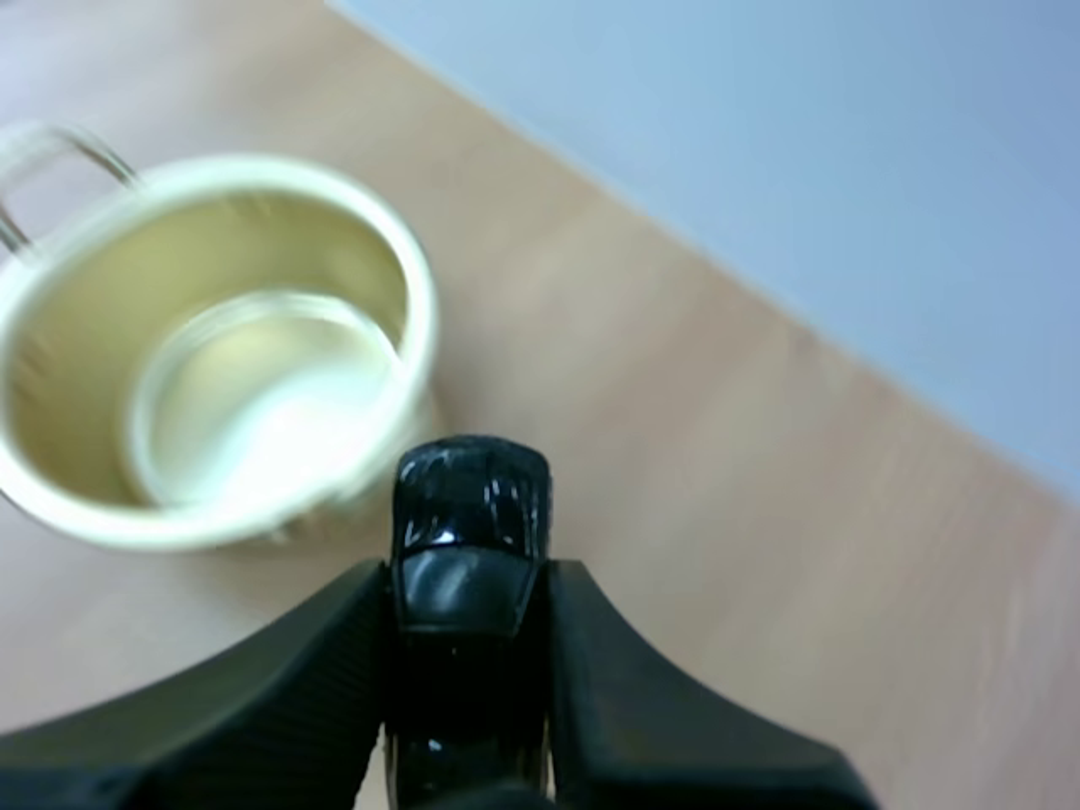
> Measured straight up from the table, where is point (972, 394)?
27 mm
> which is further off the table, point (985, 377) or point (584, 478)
point (985, 377)
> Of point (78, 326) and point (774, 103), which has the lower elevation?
point (78, 326)
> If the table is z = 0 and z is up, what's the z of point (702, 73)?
95 mm
